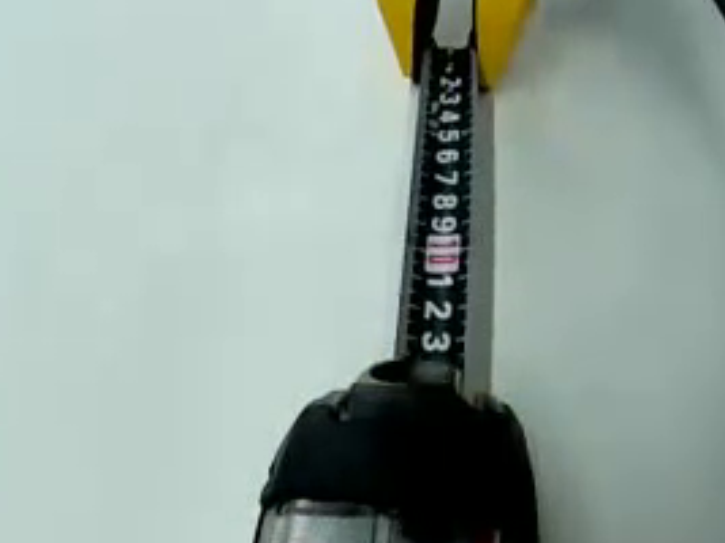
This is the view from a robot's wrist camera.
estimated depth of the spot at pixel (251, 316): 194 millimeters
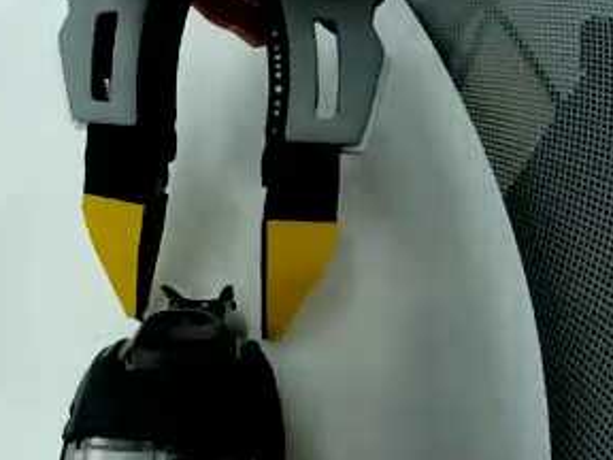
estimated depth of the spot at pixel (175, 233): 182 millimeters
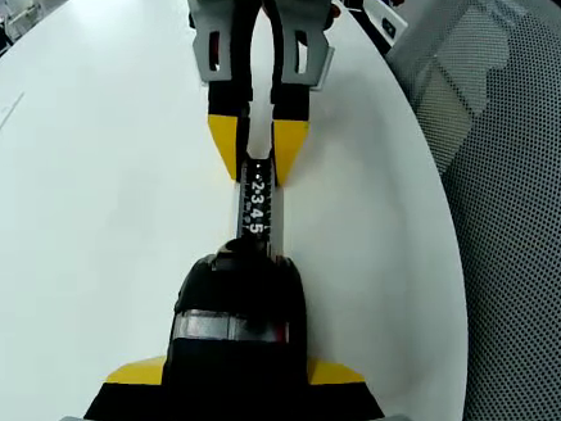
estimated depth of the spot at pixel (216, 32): 145 millimeters
